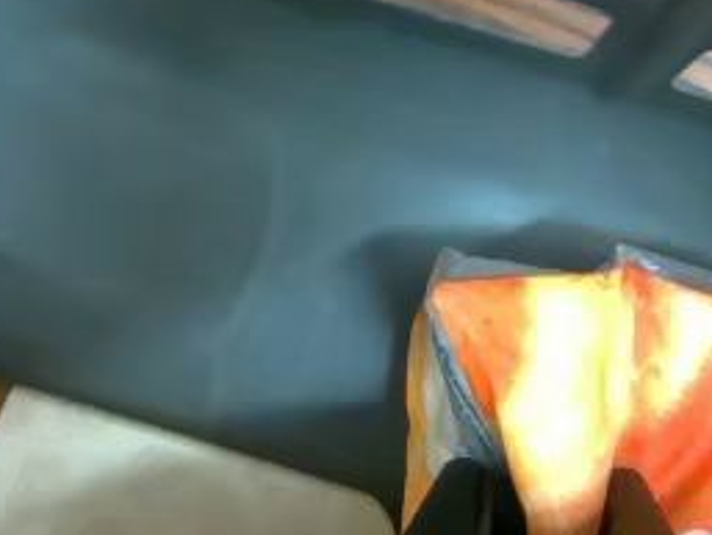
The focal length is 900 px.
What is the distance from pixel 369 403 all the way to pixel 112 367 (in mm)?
29

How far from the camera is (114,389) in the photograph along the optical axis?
0.109 meters

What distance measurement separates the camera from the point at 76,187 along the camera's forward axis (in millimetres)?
110

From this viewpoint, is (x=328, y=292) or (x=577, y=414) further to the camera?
(x=328, y=292)

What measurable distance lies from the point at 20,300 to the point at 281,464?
0.112 feet

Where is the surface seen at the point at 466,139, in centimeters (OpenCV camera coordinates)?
(1.4, -1.5, 10.8)

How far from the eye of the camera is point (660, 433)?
0.088 m

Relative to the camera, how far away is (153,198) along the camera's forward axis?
4.33 inches

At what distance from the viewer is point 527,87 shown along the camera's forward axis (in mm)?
107

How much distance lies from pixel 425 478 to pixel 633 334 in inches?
1.02

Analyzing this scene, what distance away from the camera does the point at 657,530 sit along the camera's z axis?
0.245 feet

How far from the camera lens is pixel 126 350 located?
110 mm

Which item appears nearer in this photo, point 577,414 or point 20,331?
point 577,414

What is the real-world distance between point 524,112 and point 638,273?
0.081ft

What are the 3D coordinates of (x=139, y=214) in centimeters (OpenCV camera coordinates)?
(-2.4, -0.6, 11.0)

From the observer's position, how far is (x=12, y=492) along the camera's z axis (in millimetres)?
106

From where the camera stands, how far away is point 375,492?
0.356ft

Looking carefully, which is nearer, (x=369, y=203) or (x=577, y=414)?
(x=577, y=414)

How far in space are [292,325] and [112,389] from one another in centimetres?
2.1

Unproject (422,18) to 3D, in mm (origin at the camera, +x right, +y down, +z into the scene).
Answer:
(8, -30, 107)
